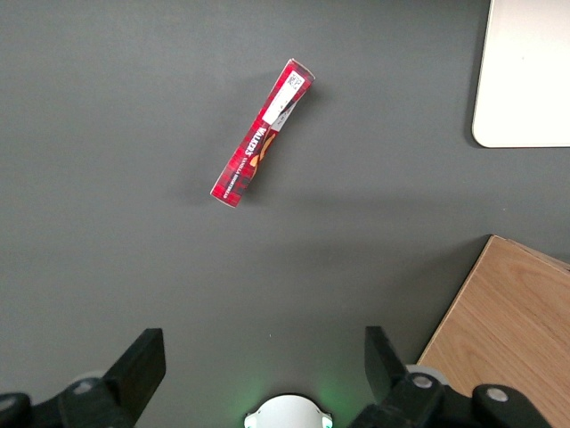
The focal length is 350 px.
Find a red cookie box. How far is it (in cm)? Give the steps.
Position in the image: (263, 134)
Opposite edges: (222, 202), (303, 66)
Apparent span = √((303 − 222)² + (202 − 66)²) = 158 px
Actual span ≈ 21.3 cm
Depth = focal length × actual span / apparent span = 350 × 21.3 / 158 = 47.2 cm
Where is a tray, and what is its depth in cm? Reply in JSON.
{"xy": [525, 80], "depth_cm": 54.1}
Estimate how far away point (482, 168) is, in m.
0.585
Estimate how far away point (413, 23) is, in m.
0.517
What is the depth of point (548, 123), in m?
0.563
